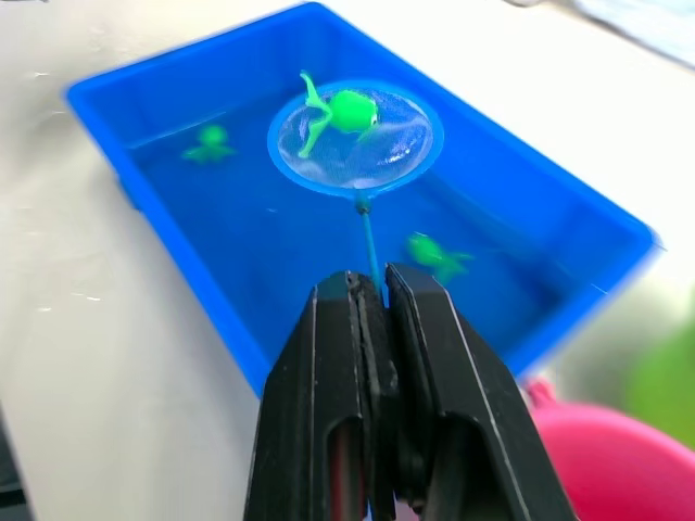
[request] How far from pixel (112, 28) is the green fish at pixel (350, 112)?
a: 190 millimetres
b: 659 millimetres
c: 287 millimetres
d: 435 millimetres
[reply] d
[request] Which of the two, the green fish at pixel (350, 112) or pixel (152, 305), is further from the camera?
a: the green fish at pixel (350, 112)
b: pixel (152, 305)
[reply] b
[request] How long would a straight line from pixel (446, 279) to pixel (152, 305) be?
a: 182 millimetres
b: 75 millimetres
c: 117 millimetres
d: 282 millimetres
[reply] a
